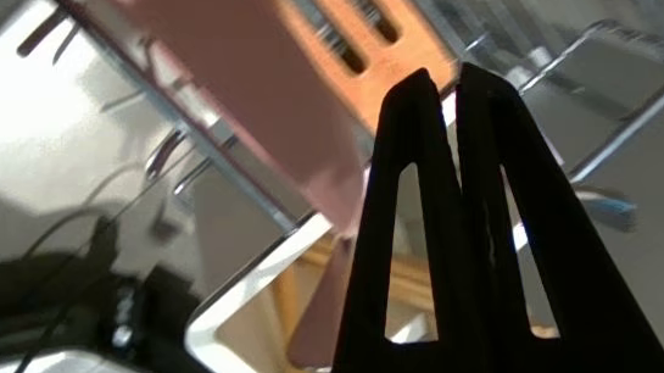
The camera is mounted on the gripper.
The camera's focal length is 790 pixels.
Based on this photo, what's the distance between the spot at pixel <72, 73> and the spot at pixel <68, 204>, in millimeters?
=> 147 millimeters
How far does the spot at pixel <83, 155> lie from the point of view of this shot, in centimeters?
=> 86 centimeters
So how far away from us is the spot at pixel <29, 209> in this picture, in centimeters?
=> 87 centimeters
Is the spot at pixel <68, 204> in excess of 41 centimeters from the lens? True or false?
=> true
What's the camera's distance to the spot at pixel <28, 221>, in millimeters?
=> 876 millimeters
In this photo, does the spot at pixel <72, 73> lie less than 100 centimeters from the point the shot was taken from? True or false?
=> true
